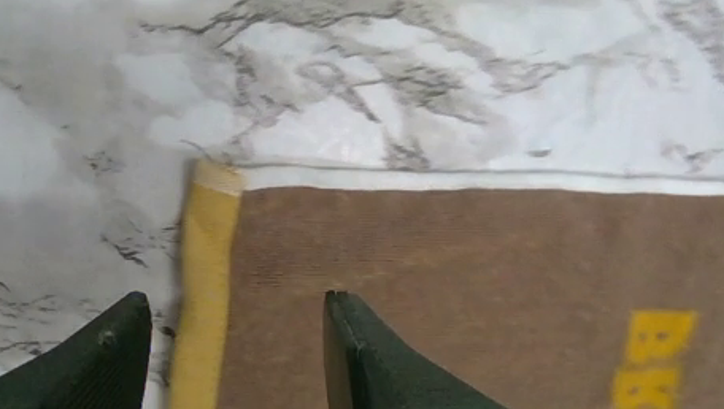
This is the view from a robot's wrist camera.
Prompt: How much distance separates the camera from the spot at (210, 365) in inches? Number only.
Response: 8.7

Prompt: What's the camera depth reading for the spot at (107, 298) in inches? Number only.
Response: 8.0

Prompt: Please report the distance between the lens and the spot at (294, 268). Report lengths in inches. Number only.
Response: 9.1

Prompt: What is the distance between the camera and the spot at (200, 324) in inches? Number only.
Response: 8.5

